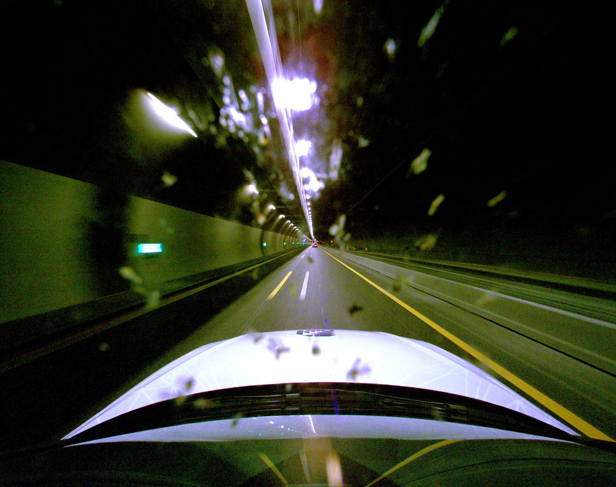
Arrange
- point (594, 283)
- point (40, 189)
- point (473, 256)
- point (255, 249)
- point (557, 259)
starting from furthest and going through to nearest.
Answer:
1. point (255, 249)
2. point (473, 256)
3. point (557, 259)
4. point (594, 283)
5. point (40, 189)

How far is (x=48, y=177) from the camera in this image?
5.05 metres

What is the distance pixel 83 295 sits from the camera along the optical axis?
5732mm

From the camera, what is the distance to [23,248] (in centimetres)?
477

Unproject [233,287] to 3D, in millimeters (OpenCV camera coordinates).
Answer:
(-2782, 1599, 8156)

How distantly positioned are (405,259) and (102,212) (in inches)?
751

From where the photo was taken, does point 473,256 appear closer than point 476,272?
No

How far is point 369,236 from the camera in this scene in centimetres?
4455

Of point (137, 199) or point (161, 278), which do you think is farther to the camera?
point (161, 278)

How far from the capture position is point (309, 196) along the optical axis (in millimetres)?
30474

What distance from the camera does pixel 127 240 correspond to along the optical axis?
7.41 m

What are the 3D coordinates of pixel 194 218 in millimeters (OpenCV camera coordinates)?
(-5847, -1133, 11428)

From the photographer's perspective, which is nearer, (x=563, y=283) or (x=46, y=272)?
(x=46, y=272)

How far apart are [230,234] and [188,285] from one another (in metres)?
8.79

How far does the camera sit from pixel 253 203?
1860 centimetres

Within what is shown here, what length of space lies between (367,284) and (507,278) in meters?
5.71

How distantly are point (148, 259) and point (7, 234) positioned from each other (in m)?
3.86

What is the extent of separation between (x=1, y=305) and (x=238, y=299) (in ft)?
14.1

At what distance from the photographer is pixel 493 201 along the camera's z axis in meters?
13.1

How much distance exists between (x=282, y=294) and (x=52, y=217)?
18.7 feet

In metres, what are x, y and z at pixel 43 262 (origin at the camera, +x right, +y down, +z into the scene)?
(-5.95, 0.44, 5.10)

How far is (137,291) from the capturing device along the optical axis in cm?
714

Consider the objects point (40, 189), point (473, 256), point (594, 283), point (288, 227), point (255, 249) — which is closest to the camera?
point (40, 189)
